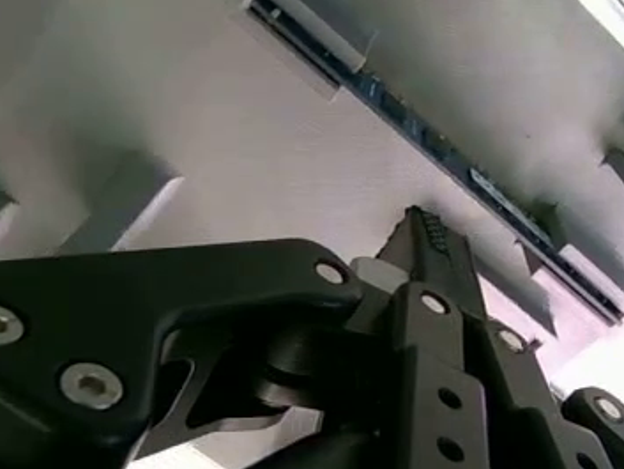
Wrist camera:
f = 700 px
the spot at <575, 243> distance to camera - 0.195 m.
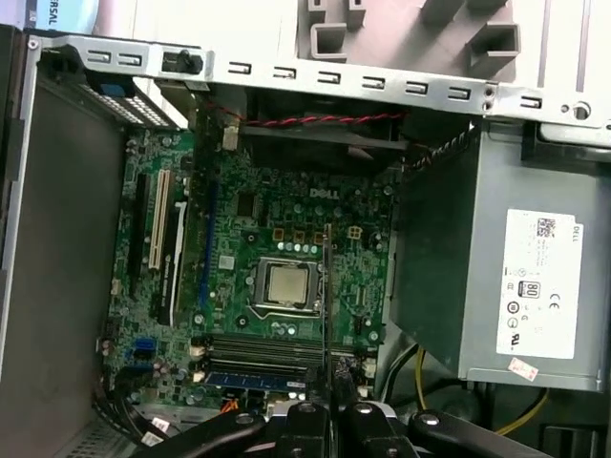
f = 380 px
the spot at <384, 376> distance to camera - 0.348 m.
